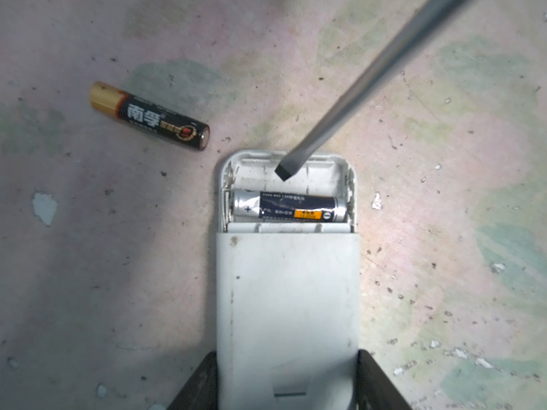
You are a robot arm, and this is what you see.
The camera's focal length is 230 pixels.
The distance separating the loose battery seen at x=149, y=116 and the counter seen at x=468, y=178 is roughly 13.7 cm.
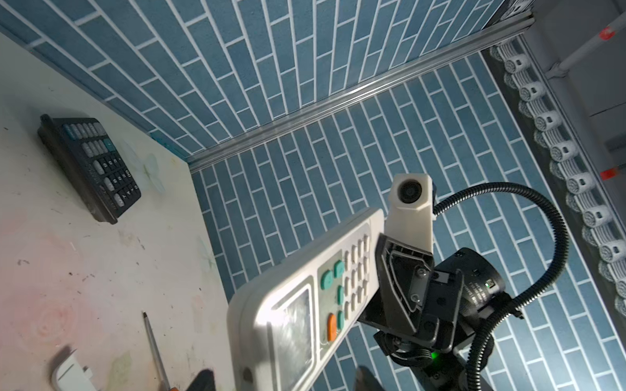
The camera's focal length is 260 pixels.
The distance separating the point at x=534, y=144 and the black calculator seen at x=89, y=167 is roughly 92.7 cm.
